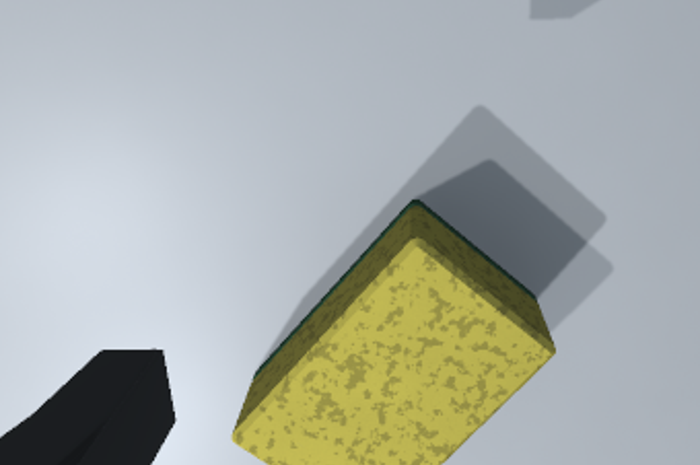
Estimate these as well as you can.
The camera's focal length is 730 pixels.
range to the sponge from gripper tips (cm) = 11
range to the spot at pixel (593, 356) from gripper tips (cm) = 16
